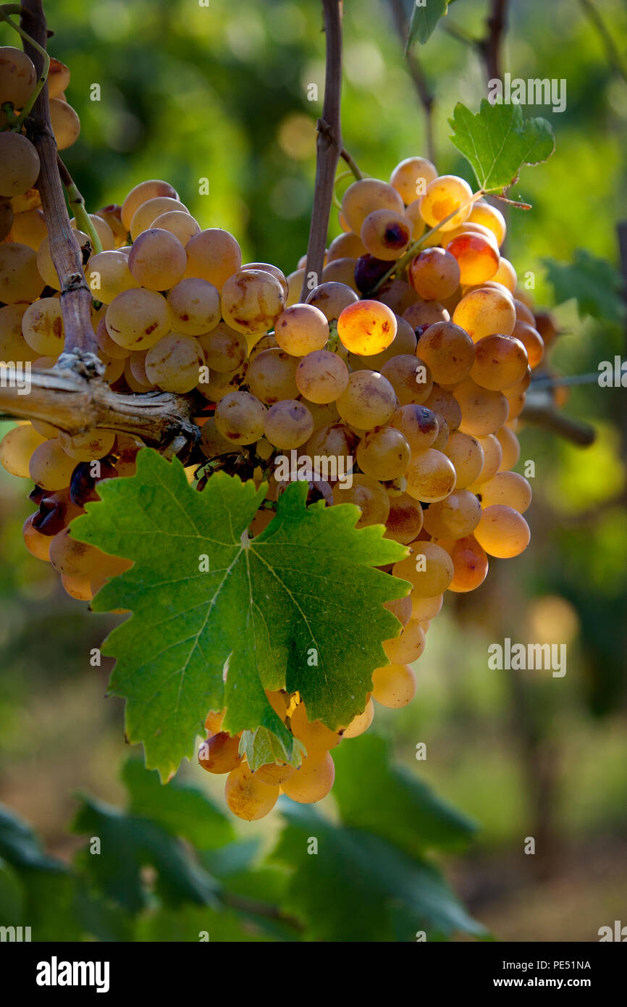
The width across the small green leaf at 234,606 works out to 10 centimeters.
